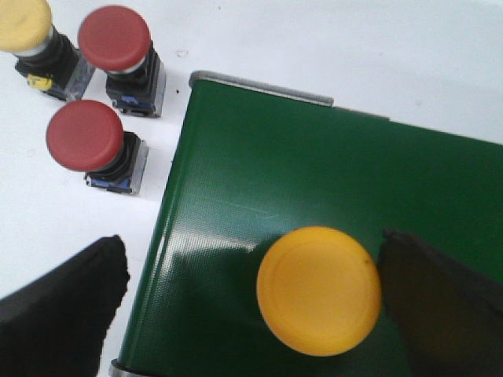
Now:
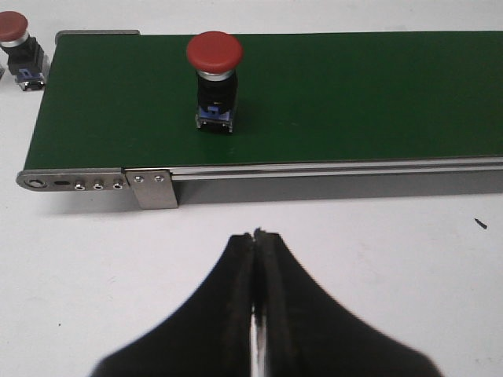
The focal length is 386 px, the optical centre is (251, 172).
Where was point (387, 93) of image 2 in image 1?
out of view
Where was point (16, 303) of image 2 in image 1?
out of view
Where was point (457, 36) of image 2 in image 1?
out of view
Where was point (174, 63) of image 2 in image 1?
[382, 184]
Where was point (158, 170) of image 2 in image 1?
out of view
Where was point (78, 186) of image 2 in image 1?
out of view
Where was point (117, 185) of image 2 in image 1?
out of view
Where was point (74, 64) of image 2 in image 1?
[218, 149]
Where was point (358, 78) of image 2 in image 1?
out of view
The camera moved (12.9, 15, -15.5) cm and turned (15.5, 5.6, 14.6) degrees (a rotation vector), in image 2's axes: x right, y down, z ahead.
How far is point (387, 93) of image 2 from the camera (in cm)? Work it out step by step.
In image 1: out of view, so can't triangulate
Depth by eye: about 35.5 cm
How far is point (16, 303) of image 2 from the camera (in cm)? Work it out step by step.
In image 1: out of view, so can't triangulate
Depth by eye: about 31.6 cm
